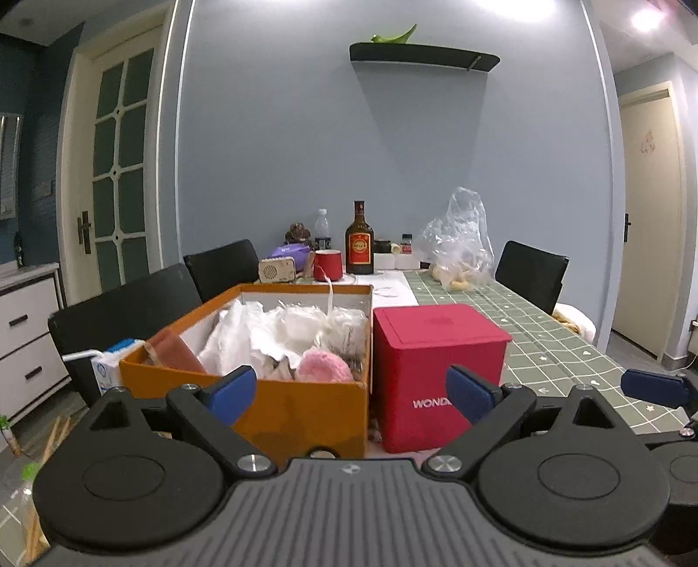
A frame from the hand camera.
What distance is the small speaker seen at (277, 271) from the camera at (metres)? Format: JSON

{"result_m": 0.987}

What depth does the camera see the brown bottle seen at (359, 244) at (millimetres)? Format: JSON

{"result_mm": 1081}

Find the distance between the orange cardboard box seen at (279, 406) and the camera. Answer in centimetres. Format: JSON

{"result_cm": 21.4}

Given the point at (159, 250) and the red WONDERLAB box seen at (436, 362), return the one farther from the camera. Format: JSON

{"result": "point at (159, 250)"}

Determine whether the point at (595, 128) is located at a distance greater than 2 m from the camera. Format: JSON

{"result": false}

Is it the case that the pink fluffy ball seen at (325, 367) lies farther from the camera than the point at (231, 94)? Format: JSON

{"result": false}

